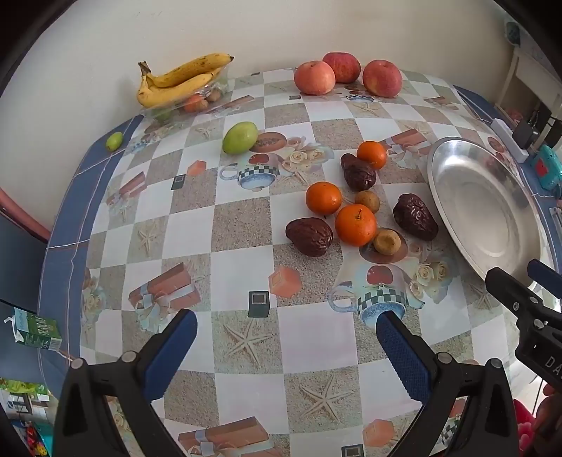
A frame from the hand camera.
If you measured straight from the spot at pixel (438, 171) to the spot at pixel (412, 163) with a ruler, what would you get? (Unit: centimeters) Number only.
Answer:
3.8
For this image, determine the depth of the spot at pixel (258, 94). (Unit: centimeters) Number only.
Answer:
34.2
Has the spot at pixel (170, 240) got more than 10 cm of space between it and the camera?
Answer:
yep
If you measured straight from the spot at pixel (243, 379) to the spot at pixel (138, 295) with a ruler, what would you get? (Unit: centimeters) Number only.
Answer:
15.9
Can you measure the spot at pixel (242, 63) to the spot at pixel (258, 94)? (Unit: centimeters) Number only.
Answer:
13.8
